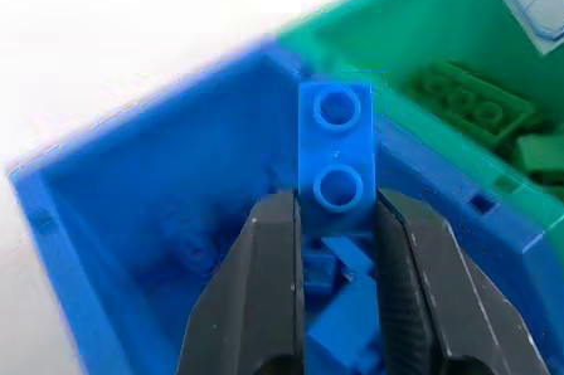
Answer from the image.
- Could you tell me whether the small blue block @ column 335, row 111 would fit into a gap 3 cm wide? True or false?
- true
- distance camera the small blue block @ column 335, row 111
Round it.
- roughly 10 cm
